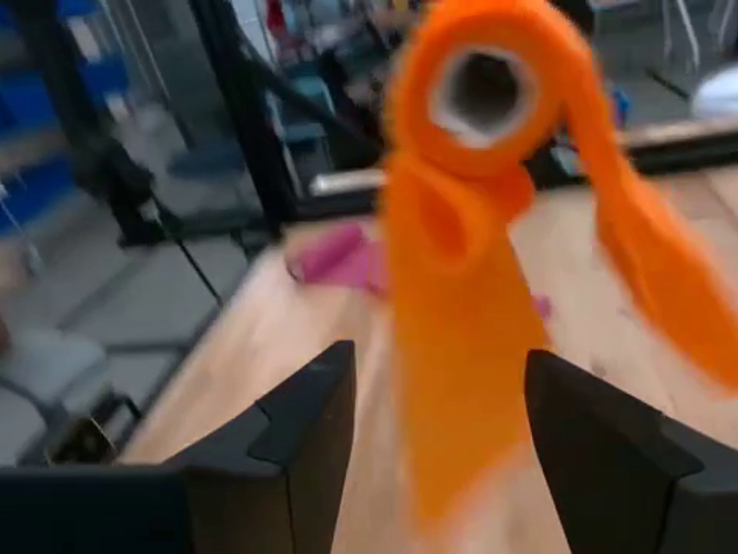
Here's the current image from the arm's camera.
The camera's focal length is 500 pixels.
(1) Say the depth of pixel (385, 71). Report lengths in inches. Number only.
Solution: 10.4
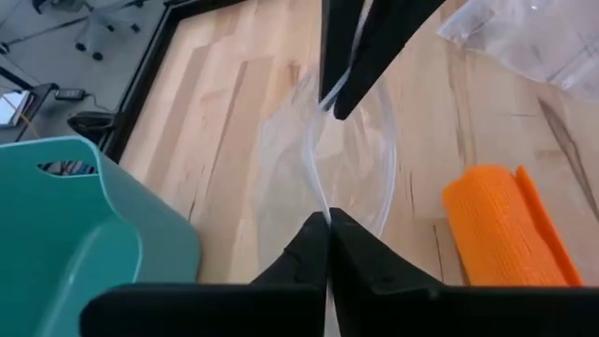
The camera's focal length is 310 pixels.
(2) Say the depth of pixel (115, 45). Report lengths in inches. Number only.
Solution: 97.1
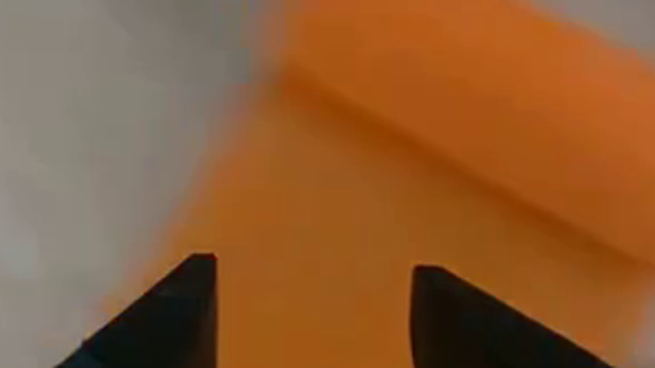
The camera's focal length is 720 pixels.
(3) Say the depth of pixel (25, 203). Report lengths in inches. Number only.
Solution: 6.4
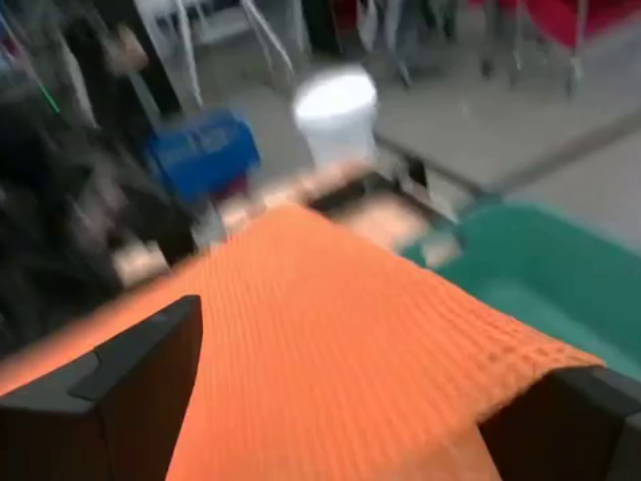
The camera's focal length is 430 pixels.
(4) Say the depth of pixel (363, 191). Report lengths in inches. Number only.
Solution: 29.7
